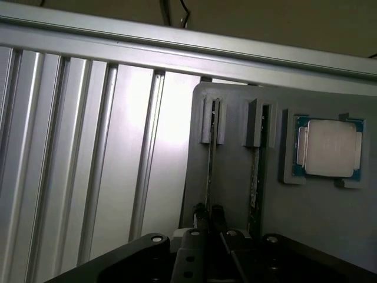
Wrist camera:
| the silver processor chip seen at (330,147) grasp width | 4 cm. |
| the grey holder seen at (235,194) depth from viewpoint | 18 cm. |
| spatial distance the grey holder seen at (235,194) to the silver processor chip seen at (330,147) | 8 cm. |
